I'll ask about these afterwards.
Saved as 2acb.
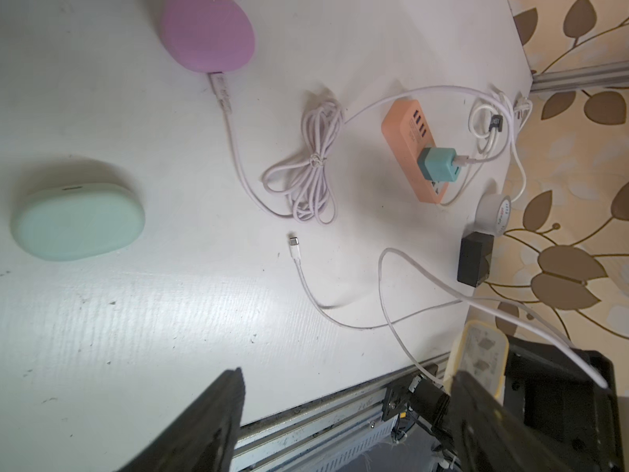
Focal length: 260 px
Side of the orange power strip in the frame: right.
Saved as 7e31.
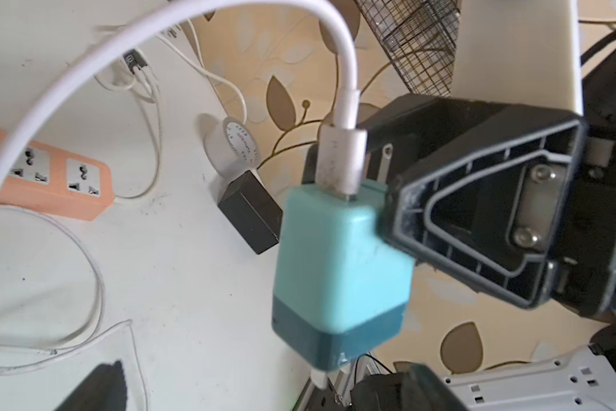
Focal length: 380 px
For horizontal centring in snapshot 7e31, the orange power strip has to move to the right.
